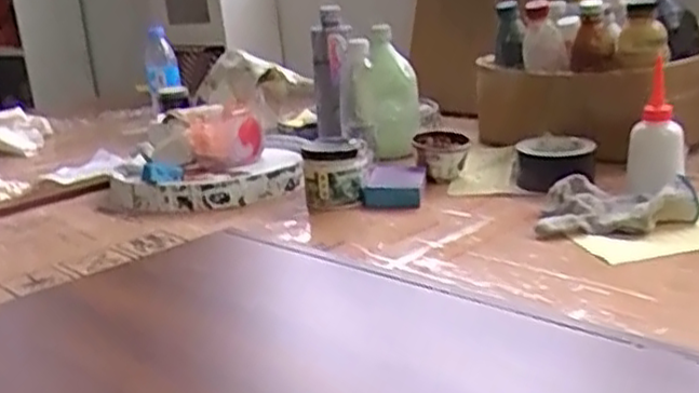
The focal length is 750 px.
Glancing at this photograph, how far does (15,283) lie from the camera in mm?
753

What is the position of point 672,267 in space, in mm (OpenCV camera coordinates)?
(297, 65, 685)

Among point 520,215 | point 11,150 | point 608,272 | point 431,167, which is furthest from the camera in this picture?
point 11,150

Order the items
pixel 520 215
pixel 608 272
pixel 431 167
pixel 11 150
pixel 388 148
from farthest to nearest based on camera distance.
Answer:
1. pixel 11 150
2. pixel 388 148
3. pixel 431 167
4. pixel 520 215
5. pixel 608 272

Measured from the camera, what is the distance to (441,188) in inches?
39.60

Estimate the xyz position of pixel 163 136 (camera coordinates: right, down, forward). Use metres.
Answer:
(-0.280, -0.090, 1.132)

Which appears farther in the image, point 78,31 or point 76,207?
point 78,31

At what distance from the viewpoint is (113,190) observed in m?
1.032

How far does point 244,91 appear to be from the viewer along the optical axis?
4.177 ft

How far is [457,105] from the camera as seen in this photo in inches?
51.07

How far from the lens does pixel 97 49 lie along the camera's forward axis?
85.32 inches

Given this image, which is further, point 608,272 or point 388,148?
point 388,148

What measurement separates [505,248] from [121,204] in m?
0.513

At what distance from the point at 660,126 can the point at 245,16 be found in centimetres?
106.9

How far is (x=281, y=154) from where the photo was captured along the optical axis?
3.620 ft

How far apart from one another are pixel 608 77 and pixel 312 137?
41.9 cm

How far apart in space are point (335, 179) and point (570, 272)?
0.314m

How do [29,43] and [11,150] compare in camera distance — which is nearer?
[11,150]

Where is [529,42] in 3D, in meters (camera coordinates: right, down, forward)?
(0.243, -0.207, 1.008)

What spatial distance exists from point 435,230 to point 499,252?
0.099 metres

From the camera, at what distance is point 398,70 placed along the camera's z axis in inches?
41.72

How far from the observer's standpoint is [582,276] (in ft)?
2.283

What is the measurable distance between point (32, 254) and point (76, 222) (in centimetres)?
11.0
